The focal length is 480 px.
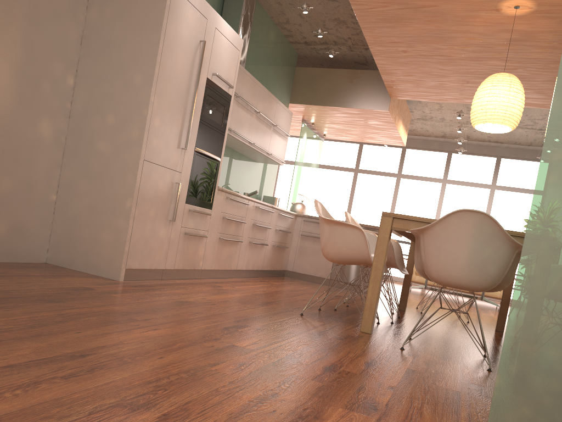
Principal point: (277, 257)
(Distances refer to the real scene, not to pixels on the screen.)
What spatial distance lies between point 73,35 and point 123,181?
1.18 meters

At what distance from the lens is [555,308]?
156 cm

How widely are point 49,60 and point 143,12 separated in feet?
2.50

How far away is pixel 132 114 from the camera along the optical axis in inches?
139

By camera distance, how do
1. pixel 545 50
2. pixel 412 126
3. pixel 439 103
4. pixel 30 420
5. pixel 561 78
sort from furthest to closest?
pixel 412 126
pixel 439 103
pixel 545 50
pixel 561 78
pixel 30 420

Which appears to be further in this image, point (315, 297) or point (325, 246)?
point (315, 297)

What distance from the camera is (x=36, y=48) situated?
3369 millimetres

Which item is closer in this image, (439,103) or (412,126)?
(439,103)

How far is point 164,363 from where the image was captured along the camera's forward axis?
1745mm

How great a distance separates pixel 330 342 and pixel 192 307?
0.89 m

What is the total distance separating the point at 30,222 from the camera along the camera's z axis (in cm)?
358

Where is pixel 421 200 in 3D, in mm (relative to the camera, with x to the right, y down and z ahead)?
(3307, -1323, 11098)

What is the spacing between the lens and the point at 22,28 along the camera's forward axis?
3249 millimetres

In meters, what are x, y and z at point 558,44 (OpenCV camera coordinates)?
(2.67, -2.02, 4.60)

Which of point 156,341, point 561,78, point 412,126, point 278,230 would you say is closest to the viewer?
point 561,78

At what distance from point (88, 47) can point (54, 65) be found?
32 cm

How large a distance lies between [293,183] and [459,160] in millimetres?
4511

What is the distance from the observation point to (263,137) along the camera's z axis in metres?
6.07

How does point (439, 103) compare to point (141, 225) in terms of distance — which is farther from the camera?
point (439, 103)

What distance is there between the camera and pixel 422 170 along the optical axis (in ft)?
36.4

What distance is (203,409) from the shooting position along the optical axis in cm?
138

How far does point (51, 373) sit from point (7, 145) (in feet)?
8.07

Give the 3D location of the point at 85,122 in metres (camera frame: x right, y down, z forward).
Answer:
(-1.46, -1.03, 3.68)
